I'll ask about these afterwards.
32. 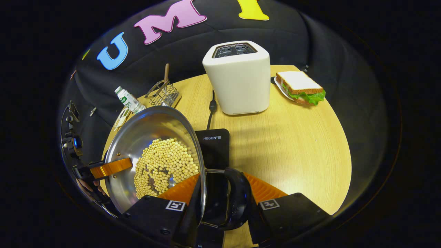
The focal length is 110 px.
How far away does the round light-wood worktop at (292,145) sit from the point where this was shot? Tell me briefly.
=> 190 millimeters from the camera.
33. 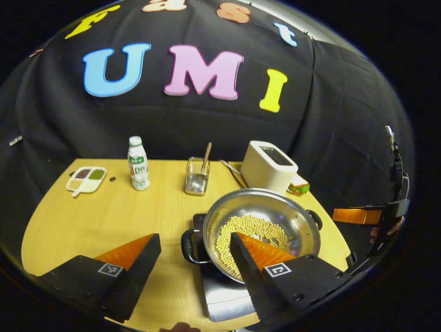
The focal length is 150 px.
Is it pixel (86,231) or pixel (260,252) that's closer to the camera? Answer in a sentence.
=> Pixel (260,252) is in front.
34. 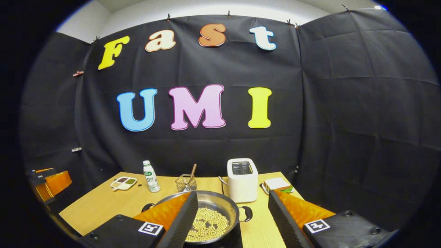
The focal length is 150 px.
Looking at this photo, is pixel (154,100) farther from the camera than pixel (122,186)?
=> yes
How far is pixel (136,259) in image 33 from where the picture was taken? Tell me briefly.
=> Estimated at 76 millimeters.
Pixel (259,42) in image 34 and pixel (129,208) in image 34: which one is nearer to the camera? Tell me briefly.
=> Should be pixel (129,208) in image 34.
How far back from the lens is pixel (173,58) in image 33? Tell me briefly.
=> 455 millimeters from the camera.
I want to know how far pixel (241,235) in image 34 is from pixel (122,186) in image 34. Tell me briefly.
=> About 745 millimeters, straight-line.
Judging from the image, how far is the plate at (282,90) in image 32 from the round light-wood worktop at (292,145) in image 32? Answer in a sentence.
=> I'd say 174 millimeters.
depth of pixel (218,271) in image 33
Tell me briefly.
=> Roughly 231 millimeters from the viewpoint.
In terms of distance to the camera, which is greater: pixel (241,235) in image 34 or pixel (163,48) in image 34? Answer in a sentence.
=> Pixel (163,48) in image 34 is the more distant one.
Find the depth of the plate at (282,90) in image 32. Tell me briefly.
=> Around 260 millimeters.
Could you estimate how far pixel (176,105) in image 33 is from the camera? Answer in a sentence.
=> It's roughly 600 millimeters from the lens.
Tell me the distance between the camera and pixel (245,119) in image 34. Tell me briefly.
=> 970 millimeters.
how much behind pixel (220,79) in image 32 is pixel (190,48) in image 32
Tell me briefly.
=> Roughly 256 millimeters farther from the camera.
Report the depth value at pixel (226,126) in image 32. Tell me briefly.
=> Maybe 265 millimeters.
